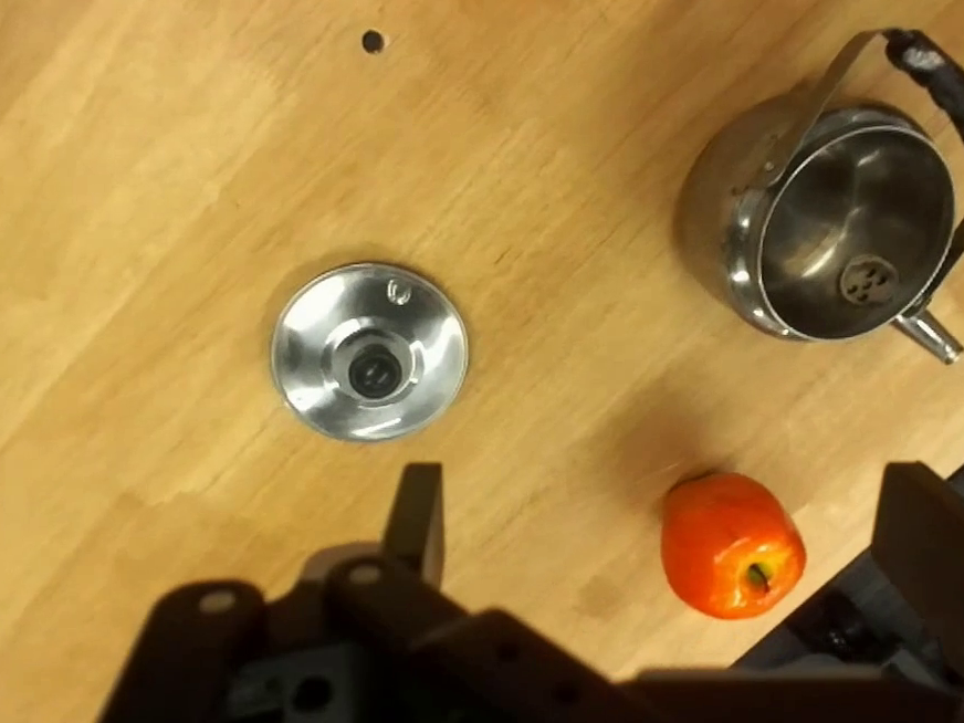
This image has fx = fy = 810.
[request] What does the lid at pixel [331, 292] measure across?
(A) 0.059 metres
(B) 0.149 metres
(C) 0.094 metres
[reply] C
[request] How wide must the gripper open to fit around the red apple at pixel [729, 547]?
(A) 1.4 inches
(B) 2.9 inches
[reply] B
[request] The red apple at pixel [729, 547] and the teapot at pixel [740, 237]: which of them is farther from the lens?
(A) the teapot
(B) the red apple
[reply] B
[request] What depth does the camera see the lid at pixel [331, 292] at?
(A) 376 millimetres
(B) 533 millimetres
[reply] A
